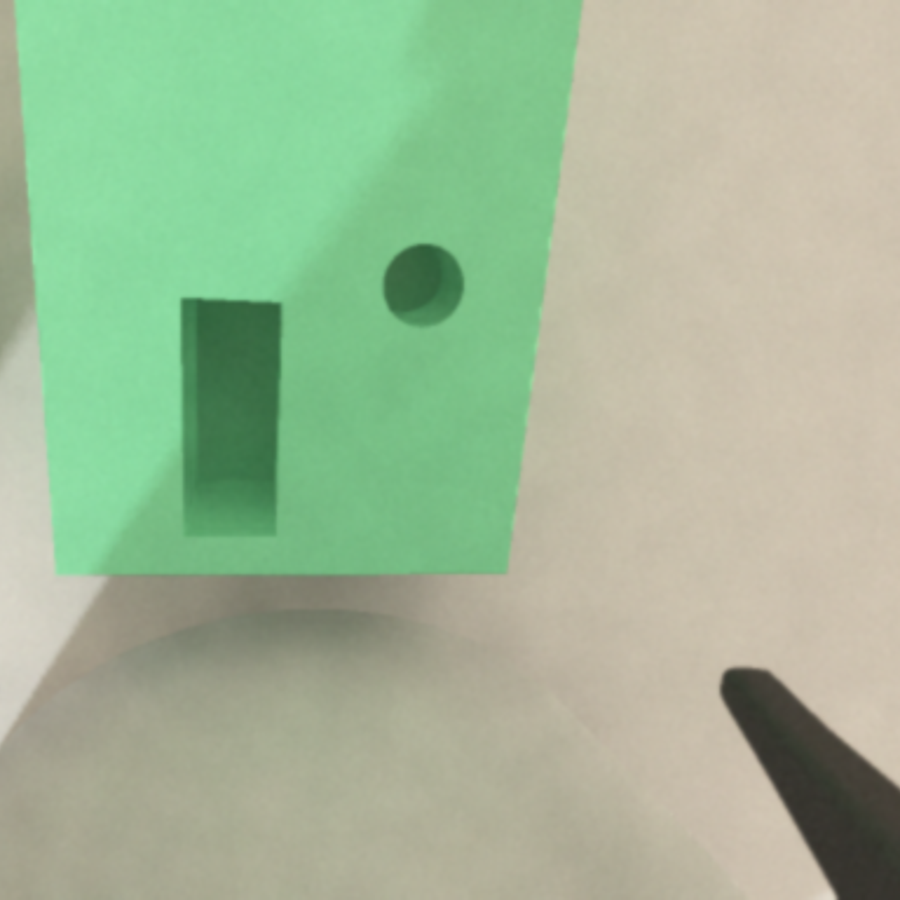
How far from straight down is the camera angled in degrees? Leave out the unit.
23

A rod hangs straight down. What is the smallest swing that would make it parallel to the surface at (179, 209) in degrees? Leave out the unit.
90

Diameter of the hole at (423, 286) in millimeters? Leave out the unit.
15

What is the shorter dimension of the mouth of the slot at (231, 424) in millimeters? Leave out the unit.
17

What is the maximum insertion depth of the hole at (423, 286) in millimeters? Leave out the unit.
19

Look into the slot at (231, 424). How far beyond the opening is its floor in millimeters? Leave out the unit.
31

